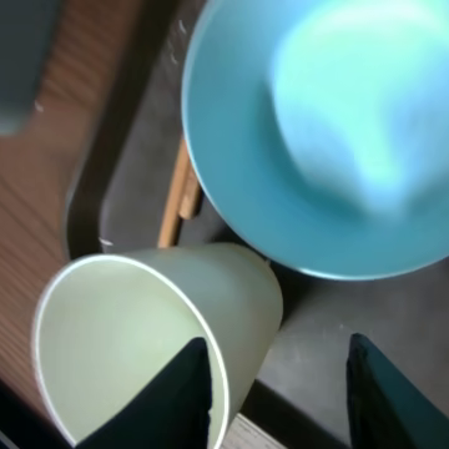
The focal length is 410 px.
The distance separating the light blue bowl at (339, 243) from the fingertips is 72 mm.
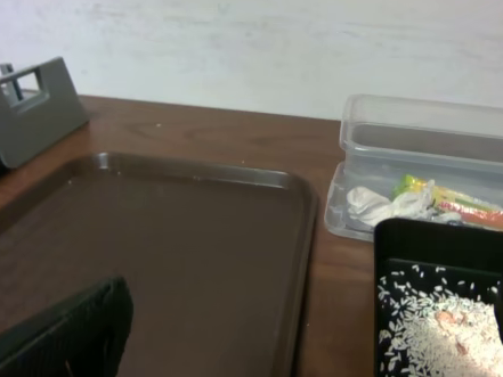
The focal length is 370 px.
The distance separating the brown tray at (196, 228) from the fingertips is 287 mm.
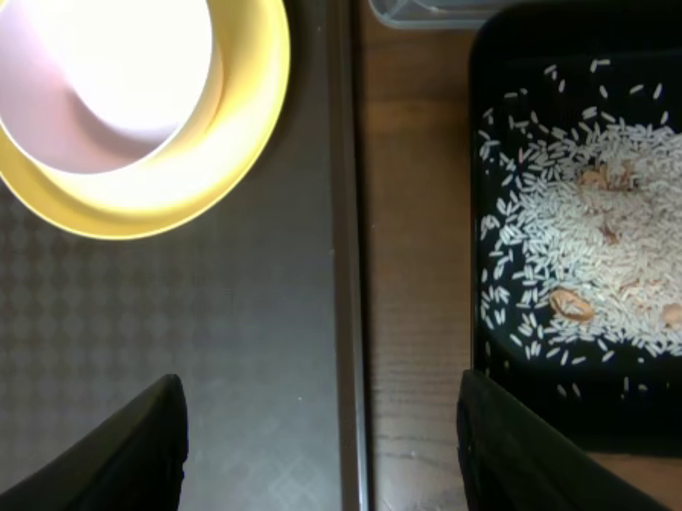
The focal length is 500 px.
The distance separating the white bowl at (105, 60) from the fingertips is 261 mm.
